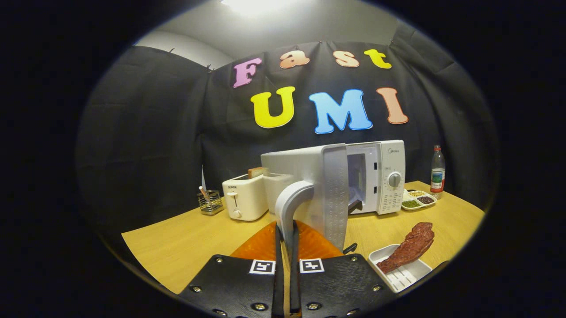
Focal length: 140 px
Figure out whether the point at 247,231 or the point at 368,139 is nearer the camera. Answer: point at 247,231
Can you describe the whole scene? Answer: A fisheye camera looks over a gripper toward a wooden-topped table with a white microwave, its door open, and a white toaster beside it. A white tray holding something reddish-brown that looks like meat sits on the right, with a bottle and a dish with small compartments farther back. Behind the table, colorful letters are fixed to a black curtain.
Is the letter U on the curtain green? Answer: No, the U is yellow.
please estimate depth for the microwave near 376,176
I need it in meters. Number only. Answer: 0.323
which one closer to camera, the point at 283,57 or the point at 302,263? Answer: point at 302,263
The point at 283,57 is how far from the microwave near 376,176 (meters)? Number only. Answer: 1.158
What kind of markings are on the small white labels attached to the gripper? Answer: They have black, blocky square patterns that look like printed tracking markers.
